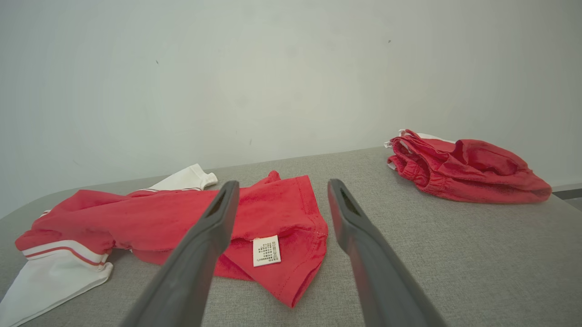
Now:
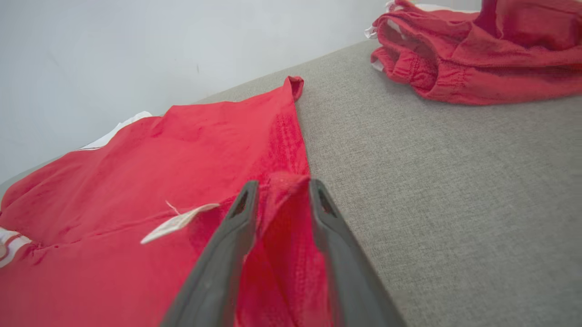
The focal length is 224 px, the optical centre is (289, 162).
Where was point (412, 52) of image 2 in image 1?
[415, 162]
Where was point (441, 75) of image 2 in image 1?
[431, 179]
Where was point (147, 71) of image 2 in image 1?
[213, 134]
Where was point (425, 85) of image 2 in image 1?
[422, 183]
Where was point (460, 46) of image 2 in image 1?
[443, 165]
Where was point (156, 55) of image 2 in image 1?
[225, 125]
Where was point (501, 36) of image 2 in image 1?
[466, 163]
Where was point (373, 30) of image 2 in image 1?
[390, 143]
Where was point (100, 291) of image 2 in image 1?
hidden
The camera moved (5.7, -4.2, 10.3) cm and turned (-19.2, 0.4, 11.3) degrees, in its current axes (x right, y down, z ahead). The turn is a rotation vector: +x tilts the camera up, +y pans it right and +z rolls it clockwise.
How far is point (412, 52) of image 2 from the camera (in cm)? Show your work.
Match in image 1: (415, 162)
Lens distortion: small
Without the rotation = (415, 162) rotated by (19.2, -0.4, -11.3) degrees = (412, 57)
Shift in y = 57 − 52 = 5 px, too small to triangulate
Estimated depth ≈ 18.9 cm
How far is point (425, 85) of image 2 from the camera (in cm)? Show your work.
Match in image 1: (422, 183)
Lens distortion: small
Without the rotation = (422, 183) rotated by (19.2, -0.4, -11.3) degrees = (420, 79)
Shift in y = 79 − 85 = -6 px, too small to triangulate
Estimated depth ≈ 18.9 cm
